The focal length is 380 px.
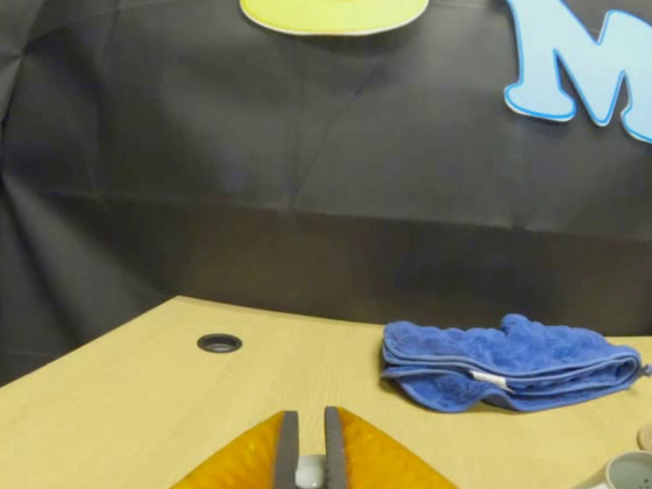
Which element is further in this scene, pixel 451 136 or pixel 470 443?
pixel 451 136

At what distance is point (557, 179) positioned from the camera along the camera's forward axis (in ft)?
1.57

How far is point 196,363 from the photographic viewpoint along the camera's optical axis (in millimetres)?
386

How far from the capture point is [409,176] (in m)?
0.51

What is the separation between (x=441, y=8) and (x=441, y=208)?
1.234 feet

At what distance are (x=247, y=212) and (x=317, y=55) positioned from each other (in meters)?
0.29

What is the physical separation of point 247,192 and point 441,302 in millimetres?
347

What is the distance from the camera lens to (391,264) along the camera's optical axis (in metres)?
0.54

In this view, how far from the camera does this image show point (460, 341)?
1.402ft

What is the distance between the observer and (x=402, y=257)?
0.53 m

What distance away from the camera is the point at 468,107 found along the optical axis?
48.6 cm

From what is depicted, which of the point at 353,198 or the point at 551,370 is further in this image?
the point at 353,198

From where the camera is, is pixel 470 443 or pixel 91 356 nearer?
pixel 470 443

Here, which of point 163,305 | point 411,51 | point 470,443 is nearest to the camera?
point 470,443

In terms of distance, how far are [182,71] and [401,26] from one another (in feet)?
1.15

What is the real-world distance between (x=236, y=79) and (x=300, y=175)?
7.77 inches

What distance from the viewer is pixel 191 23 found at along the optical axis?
477 millimetres

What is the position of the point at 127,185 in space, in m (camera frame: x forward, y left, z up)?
(0.534, 0.318, 0.109)

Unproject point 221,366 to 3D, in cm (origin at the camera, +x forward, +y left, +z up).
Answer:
(39.0, 11.7, -15.7)

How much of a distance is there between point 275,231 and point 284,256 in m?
0.05

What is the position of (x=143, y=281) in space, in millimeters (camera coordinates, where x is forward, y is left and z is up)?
(600, 321, -73)

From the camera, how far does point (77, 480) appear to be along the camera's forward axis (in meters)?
0.16

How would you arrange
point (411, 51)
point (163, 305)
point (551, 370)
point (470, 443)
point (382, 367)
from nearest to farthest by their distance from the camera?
point (470, 443), point (551, 370), point (382, 367), point (411, 51), point (163, 305)
